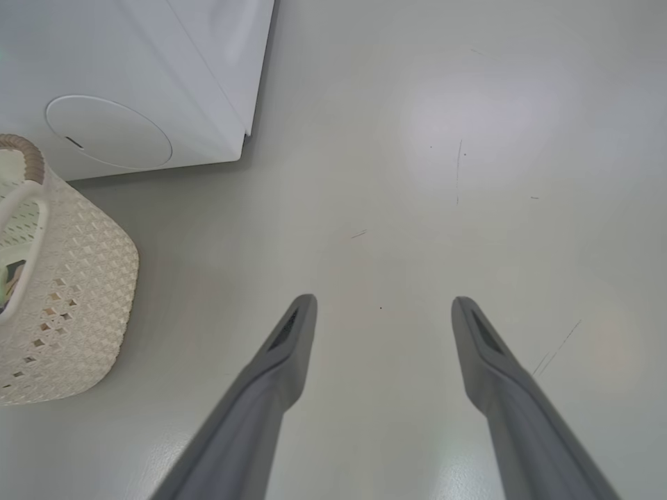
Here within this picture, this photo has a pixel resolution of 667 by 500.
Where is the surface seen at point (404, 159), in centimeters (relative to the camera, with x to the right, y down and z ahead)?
(7.2, -9.4, 34.6)

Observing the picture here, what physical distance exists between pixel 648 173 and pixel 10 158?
1.836 feet

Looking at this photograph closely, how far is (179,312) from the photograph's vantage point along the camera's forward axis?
34.6cm

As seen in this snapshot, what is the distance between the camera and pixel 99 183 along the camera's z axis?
1.450ft

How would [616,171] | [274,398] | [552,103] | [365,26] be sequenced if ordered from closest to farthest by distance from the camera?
[274,398]
[616,171]
[552,103]
[365,26]

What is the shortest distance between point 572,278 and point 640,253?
6.2 cm

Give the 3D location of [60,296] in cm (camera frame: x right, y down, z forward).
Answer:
(-20.5, 3.5, 27.4)

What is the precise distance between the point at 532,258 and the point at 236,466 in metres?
0.29

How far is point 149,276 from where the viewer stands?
0.37 m

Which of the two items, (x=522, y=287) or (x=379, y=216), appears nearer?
(x=522, y=287)

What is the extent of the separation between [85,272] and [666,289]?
472 millimetres

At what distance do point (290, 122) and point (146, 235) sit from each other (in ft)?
0.66

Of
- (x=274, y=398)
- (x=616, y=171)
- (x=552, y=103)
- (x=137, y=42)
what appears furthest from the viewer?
(x=552, y=103)

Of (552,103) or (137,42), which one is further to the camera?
(552,103)

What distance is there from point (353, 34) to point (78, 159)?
0.35 meters

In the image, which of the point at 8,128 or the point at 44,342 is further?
the point at 8,128

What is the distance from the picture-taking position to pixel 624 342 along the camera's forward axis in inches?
9.35

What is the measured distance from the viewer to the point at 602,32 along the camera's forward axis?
346 mm

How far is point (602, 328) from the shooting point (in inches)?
9.63

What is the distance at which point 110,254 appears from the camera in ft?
1.07

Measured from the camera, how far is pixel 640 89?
30.8 centimetres

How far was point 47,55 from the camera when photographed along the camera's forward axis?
26.0 cm

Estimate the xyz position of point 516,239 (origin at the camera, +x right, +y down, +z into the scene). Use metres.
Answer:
(0.161, -0.010, 0.286)
